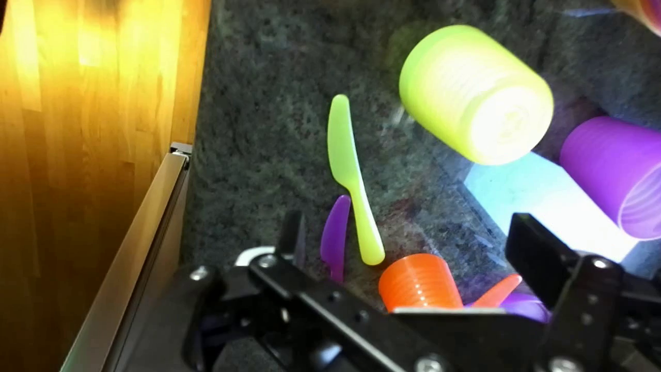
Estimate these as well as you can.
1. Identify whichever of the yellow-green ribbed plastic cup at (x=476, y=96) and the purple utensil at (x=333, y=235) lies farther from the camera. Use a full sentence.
Of the yellow-green ribbed plastic cup at (x=476, y=96) and the purple utensil at (x=333, y=235), the more distant from the viewpoint is the purple utensil.
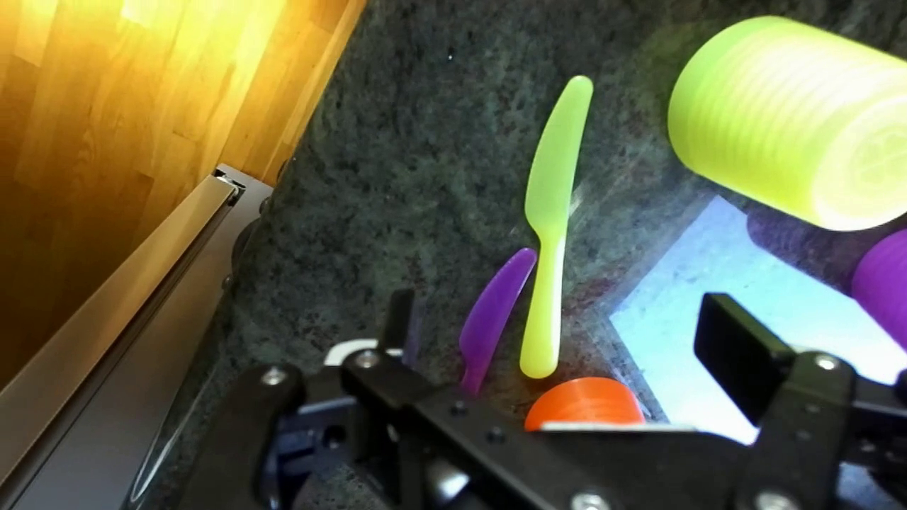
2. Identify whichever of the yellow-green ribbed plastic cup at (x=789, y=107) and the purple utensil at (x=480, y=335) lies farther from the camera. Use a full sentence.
Of the yellow-green ribbed plastic cup at (x=789, y=107) and the purple utensil at (x=480, y=335), the more distant from the viewpoint is the purple utensil.
